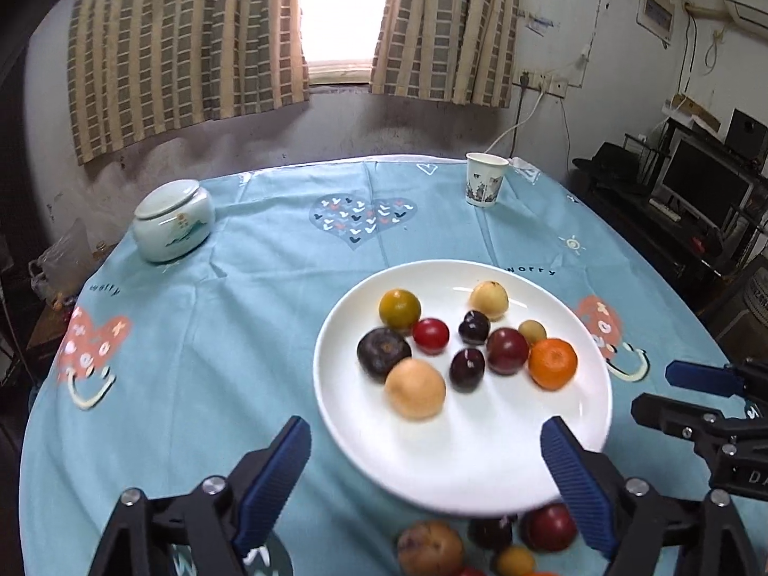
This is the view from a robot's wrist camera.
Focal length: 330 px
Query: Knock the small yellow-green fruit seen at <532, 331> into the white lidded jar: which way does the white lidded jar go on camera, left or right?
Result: Left
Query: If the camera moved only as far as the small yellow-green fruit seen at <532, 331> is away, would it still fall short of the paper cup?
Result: Yes
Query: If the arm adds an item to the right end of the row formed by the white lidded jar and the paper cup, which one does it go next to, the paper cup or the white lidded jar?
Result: The paper cup
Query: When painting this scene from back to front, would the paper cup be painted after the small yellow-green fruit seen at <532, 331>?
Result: No
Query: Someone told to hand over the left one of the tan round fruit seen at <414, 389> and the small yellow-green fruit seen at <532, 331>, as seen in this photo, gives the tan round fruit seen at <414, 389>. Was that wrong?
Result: No
